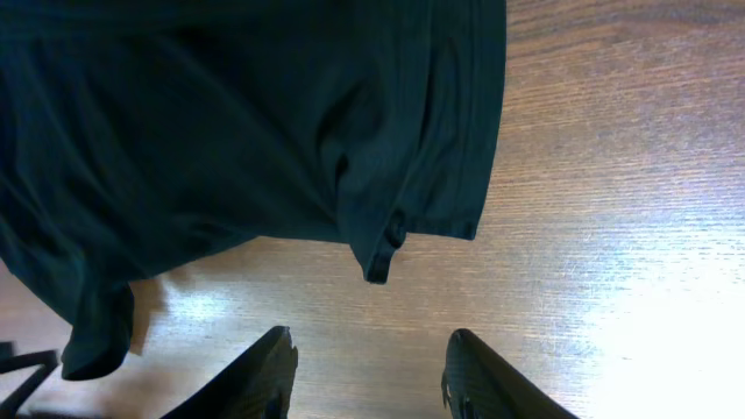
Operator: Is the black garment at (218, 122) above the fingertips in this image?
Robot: yes
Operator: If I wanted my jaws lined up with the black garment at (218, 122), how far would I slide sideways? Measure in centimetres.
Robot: 12.0 left
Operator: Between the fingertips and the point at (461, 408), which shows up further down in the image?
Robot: the point at (461, 408)
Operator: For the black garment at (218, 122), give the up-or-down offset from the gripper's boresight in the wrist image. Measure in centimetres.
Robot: 0.9 up
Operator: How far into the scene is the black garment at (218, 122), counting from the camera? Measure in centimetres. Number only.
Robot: 29.6
